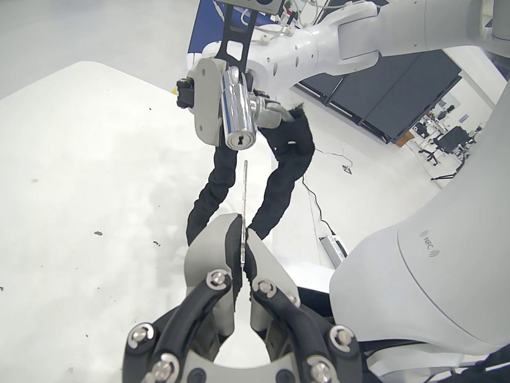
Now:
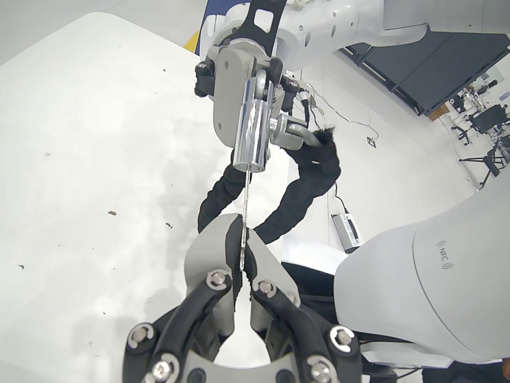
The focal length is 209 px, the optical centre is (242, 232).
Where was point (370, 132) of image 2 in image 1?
[344, 161]
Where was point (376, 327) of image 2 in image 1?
[378, 331]
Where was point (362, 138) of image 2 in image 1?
[338, 166]
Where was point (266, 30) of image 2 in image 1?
[238, 58]
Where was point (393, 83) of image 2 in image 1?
[359, 118]
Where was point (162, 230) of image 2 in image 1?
[150, 248]
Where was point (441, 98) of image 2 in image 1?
[404, 126]
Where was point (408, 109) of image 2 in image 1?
[376, 139]
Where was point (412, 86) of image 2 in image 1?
[376, 118]
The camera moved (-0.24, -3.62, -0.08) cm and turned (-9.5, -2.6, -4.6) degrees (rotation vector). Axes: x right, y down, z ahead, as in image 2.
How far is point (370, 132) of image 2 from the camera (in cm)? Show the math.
Same point in image 1: (344, 161)
Lens distortion: small
With the camera's turn undone = (344, 161) rotated by (9.5, 2.6, 4.6) degrees = (371, 127)
Parallax in y = 127 - 132 = -5 px, too small to triangulate
Estimated depth ≈ 239.4 cm
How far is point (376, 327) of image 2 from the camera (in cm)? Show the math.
Same point in image 1: (378, 331)
Lens distortion: small
With the camera's turn undone = (378, 331) rotated by (9.5, 2.6, 4.6) degrees = (375, 304)
Parallax in y = 304 - 327 = -23 px
Pixels from centre = 304 - 232 = 72 px
Depth = (focal length · move down - pixels from centre · move ahead) / parallax = (209 · (-3.62) - 72 · (-0.08)) / (-23) = (-756.58 - (-5.76)) / (-23) = -750.82 / (-23) = 32.6 cm
